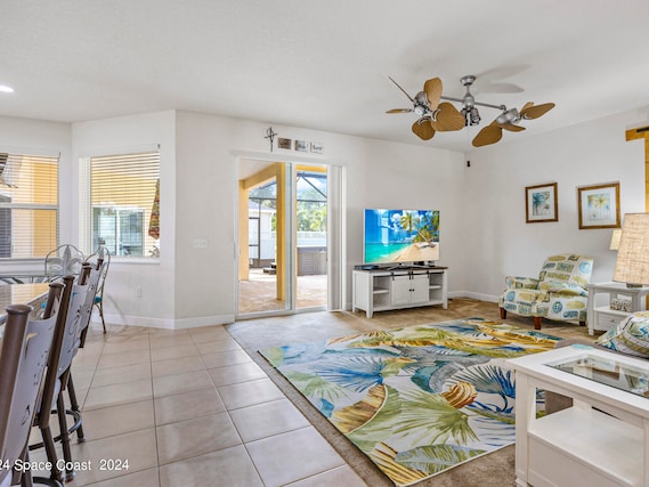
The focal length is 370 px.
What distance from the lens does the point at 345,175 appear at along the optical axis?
5.57 meters

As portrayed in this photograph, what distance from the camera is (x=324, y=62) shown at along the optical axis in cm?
325

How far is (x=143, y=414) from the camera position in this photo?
2.37 meters

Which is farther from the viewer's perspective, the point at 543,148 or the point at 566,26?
the point at 543,148

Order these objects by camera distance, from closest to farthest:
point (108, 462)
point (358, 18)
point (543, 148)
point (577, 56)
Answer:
point (108, 462) < point (358, 18) < point (577, 56) < point (543, 148)

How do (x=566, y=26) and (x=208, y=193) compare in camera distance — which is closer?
(x=566, y=26)

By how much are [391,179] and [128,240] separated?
3954mm

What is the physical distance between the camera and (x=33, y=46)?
9.87 ft

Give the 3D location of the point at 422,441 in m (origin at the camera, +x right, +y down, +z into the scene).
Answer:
(0.54, 1.09, 2.00)

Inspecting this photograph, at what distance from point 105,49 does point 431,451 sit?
148 inches

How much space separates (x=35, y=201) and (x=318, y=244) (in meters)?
5.73

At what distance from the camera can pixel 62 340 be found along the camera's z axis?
4.62ft

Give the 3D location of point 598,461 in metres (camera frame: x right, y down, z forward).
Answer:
(1.05, 0.84, 1.38)

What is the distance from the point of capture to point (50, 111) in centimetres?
452

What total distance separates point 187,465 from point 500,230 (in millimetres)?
5721

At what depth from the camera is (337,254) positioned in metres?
5.65

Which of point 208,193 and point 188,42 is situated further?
point 208,193

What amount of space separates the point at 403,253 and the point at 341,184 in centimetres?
143

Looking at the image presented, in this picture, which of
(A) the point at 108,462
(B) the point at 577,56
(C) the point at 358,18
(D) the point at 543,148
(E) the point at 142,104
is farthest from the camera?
(D) the point at 543,148

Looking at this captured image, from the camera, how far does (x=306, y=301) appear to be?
20.0 feet

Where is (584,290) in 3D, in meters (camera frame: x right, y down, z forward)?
(3.17, 0.57, 4.40)

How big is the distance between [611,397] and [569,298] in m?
3.56

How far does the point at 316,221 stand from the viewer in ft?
27.0
